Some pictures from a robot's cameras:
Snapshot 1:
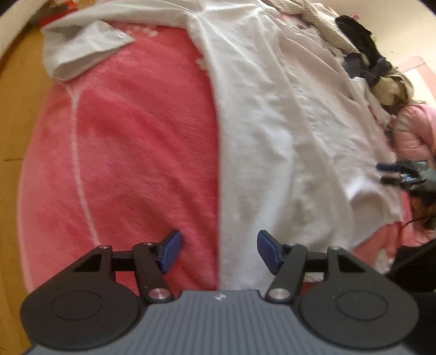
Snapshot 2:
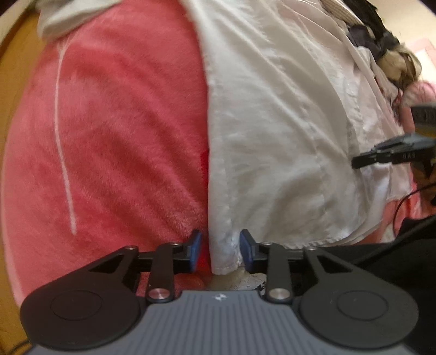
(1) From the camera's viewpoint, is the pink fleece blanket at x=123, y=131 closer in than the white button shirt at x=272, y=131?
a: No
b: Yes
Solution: b
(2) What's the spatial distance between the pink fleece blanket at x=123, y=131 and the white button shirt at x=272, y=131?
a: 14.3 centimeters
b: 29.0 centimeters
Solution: a
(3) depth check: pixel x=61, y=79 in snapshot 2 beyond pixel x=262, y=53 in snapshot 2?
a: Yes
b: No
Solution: b
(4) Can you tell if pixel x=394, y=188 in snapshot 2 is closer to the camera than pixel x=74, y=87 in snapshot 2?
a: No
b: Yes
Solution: a
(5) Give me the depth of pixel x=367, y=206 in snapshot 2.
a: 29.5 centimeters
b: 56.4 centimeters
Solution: a
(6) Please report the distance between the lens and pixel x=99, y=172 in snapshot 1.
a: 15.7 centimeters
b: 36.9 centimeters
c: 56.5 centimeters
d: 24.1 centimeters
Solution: a
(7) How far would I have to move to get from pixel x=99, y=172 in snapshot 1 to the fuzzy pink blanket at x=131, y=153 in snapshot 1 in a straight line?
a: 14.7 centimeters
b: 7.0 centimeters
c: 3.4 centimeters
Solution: c
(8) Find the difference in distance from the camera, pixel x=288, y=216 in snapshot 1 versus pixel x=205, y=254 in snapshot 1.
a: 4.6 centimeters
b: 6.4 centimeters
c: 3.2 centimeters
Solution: a
